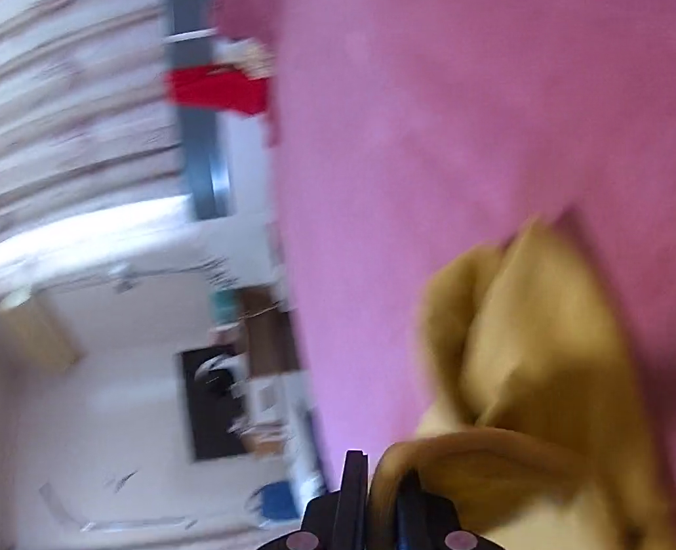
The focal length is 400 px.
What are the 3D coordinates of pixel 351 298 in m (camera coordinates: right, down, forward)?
(0.014, 0.025, 0.436)

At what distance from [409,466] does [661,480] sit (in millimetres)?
72

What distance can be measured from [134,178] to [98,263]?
25.02 inches

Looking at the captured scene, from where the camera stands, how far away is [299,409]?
1.80 metres

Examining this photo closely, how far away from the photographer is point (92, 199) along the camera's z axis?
178.3cm

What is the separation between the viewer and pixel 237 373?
2311 millimetres

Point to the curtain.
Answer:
[24, 94]

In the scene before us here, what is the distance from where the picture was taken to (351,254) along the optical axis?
0.41 metres

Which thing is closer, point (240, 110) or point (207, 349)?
point (240, 110)

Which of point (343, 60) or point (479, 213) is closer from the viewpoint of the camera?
point (479, 213)

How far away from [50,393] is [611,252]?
136.35 inches

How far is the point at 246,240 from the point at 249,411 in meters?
0.94

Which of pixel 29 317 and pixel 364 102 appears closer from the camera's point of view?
pixel 364 102

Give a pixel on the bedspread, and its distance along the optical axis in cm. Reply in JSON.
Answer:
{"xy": [581, 61], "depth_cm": 9.2}

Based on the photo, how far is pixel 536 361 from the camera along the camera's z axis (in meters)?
0.12

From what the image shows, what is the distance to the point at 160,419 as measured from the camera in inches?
96.73

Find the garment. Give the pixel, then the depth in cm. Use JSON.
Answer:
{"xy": [549, 356], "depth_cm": 11.1}

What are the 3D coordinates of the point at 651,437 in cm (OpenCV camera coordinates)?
(8.4, 3.9, 7.7)

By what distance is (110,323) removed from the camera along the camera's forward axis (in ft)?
8.54

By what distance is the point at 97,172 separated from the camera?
5.552 ft
